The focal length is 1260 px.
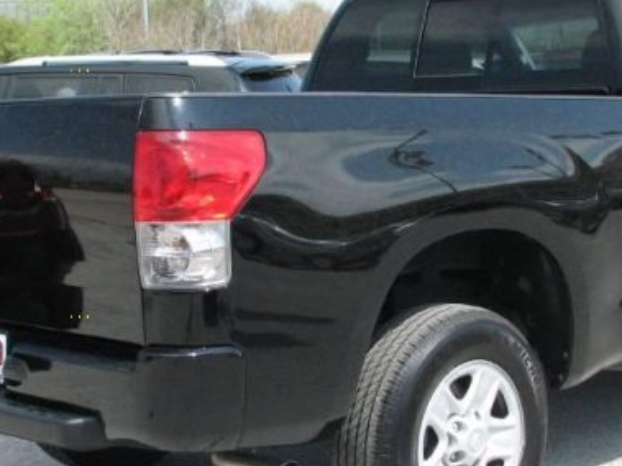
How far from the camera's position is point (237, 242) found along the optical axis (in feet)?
11.2

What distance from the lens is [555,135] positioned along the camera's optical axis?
4288 millimetres

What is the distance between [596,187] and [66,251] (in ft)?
6.05

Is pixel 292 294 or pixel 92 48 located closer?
pixel 292 294

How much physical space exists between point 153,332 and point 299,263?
17.5 inches

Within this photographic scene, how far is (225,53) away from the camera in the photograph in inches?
379

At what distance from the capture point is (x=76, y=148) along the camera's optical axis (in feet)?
11.8

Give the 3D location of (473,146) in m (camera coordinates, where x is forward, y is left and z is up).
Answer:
(4.00, -0.52, 0.28)

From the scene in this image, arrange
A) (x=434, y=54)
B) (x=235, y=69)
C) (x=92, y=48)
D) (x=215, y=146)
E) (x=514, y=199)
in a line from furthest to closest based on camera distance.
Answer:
1. (x=92, y=48)
2. (x=235, y=69)
3. (x=434, y=54)
4. (x=514, y=199)
5. (x=215, y=146)

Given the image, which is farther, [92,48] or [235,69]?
[92,48]

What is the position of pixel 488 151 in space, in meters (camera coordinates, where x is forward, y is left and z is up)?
(4.03, -0.57, 0.26)

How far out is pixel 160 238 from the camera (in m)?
3.40

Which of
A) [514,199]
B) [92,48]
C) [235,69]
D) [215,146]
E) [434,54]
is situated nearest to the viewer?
[215,146]

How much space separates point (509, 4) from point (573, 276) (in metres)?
1.31

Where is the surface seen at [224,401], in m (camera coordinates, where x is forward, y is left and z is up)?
(3.44, 0.23, -0.46)

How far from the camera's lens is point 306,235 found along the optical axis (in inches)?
139

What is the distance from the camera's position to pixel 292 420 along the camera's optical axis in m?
3.58

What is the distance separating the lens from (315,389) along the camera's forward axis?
3607 mm

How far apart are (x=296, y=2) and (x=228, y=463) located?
51.3m

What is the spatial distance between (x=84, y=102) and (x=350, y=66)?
221 centimetres

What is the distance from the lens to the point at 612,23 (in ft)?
15.6

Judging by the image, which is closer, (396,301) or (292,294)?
(292,294)

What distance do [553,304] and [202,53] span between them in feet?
18.2
